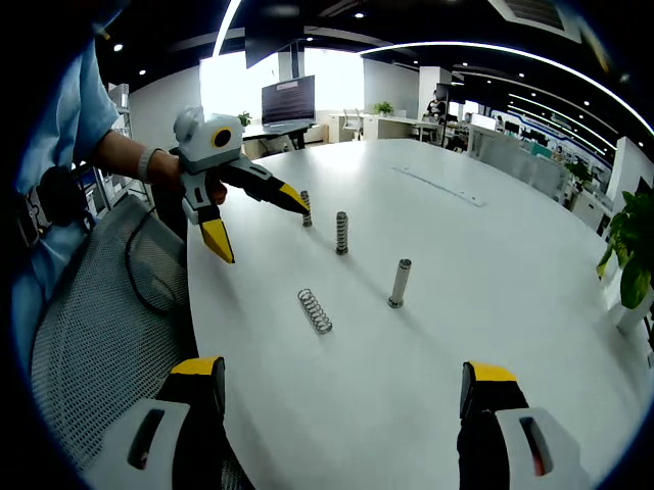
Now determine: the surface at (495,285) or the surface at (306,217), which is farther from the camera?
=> the surface at (306,217)
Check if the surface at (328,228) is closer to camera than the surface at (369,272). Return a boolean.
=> false
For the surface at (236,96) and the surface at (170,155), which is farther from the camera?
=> the surface at (236,96)
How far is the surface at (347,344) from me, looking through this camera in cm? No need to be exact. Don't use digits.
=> nineteen centimetres
